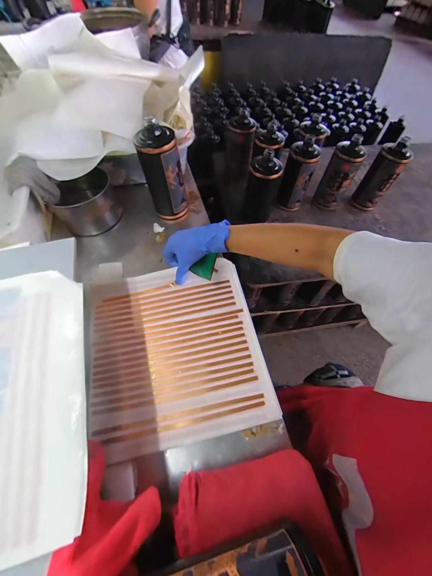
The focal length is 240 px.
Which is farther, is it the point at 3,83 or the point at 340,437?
the point at 3,83

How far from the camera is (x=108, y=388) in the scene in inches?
14.93

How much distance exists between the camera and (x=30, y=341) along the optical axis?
0.302 metres

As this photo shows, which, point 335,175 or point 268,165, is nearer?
point 268,165

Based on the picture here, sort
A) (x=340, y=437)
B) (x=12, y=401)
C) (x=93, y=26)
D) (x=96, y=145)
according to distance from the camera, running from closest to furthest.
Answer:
(x=12, y=401) < (x=340, y=437) < (x=96, y=145) < (x=93, y=26)

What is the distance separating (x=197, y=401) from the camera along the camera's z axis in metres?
0.369

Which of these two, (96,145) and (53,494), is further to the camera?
(96,145)

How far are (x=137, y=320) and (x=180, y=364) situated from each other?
0.377 ft

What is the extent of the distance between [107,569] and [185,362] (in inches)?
9.08

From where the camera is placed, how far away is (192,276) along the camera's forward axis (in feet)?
1.557

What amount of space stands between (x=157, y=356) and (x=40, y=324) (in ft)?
0.560

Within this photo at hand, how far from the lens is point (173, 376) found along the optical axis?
38.7 cm

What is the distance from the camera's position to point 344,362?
1015 mm

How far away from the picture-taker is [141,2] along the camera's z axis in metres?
1.150

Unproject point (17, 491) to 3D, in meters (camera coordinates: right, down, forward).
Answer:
(-0.186, 0.191, 0.227)

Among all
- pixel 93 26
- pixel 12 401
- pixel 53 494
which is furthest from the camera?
pixel 93 26

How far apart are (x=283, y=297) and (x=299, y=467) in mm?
513

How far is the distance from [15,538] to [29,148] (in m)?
0.569

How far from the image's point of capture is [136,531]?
231 millimetres

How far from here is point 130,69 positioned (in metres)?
0.646

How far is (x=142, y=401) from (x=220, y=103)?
53.46 inches

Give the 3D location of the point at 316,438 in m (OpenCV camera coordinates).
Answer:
(0.159, 0.237, 0.382)

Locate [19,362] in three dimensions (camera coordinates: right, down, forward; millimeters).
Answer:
(-232, 88, 286)
